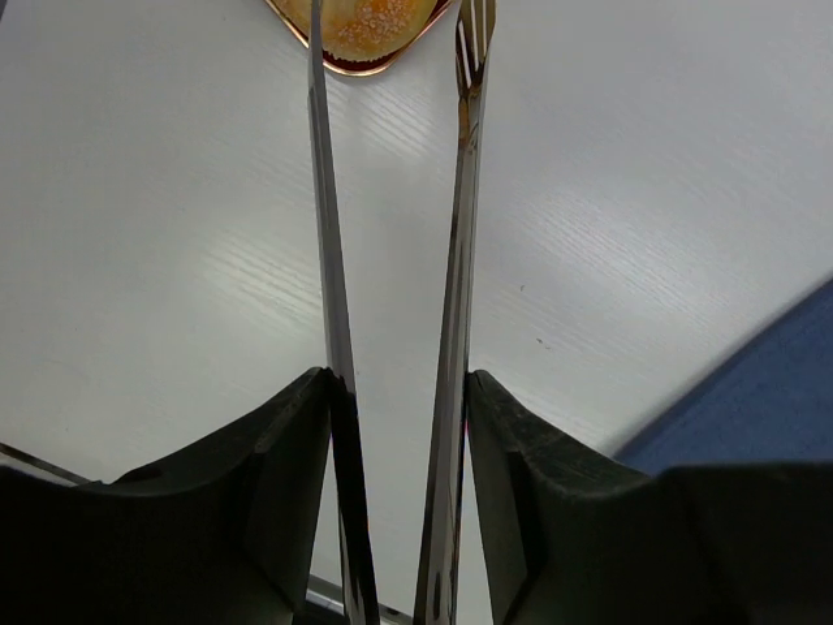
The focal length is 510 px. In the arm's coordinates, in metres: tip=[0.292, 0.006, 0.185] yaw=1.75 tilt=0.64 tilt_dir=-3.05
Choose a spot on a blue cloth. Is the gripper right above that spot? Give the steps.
Blue cloth: pixel (764, 406)
Going straight down, the gripper lands at: (394, 277)
Offset right in the picture ~ 0.258 m
Offset up in the picture ~ -0.097 m
Picture right, in the arm's axes = (cos(yaw), sin(yaw)) = (cos(1.75), sin(1.75)) = (-0.178, 0.984)
Picture up, in the arm's axes = (-sin(yaw), cos(yaw)) = (-0.984, -0.178)
Move = offset right * picture right + offset up * picture up = 0.258 * (-0.178, 0.984) + (-0.097) * (-0.984, -0.178) = (0.050, 0.271) m
Goal = tip + move = (0.292, 0.006) + (0.050, 0.271) = (0.342, 0.277) m
Distance to move = sqrt(0.050**2 + 0.271**2) = 0.276 m
Lined up (within 0.02 m)? 0.276 >= 0.02, so no
